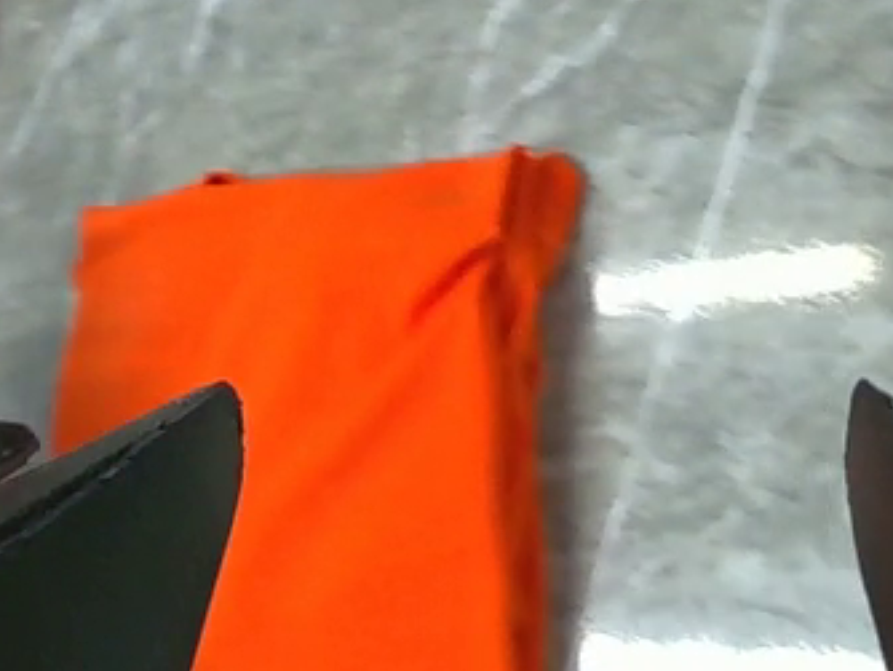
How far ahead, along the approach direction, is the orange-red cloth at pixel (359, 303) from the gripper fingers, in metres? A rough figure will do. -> Roughly 0.15 meters.
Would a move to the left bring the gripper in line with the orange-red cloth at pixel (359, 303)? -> Yes
